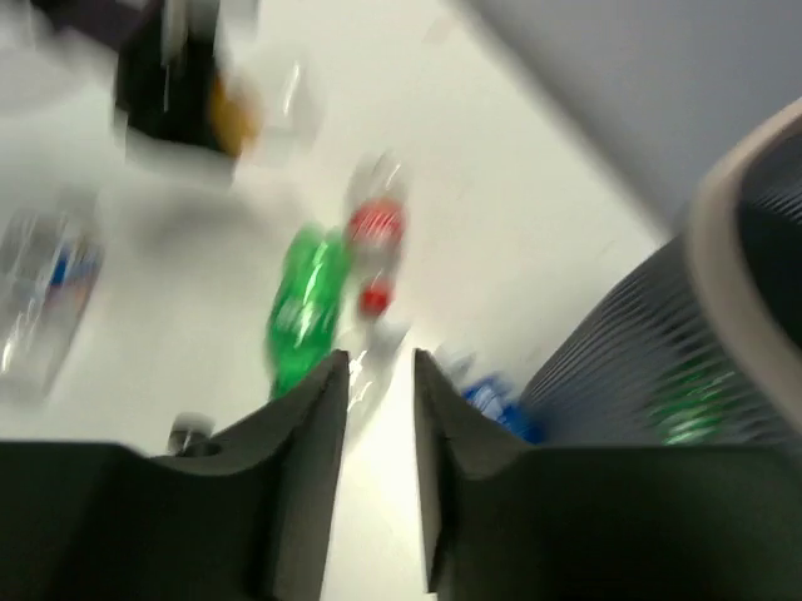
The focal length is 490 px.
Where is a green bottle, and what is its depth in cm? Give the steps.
Location: (305, 313)
Edge pixels: (274, 308), (336, 321)
Span in pixels = sqrt((336 - 274)^2 + (321 - 308)^2) = 63 px
Actual span: about 5.8 cm
Depth = focal length * actual span / span in pixels = 490 * 5.8 / 63 = 45.1 cm
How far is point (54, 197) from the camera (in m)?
0.526
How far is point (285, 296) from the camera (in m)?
0.451
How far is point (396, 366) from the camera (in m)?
0.484
